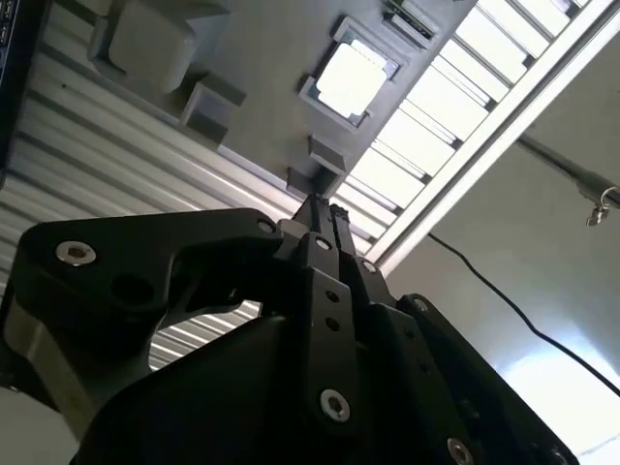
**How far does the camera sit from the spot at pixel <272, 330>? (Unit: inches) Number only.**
3.3

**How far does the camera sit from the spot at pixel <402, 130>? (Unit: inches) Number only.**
12.8

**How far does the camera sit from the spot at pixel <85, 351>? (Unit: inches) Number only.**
2.6

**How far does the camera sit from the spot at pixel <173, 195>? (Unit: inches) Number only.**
14.0

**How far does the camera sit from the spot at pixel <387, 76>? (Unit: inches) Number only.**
11.3

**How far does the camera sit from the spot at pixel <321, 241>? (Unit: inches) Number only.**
4.7

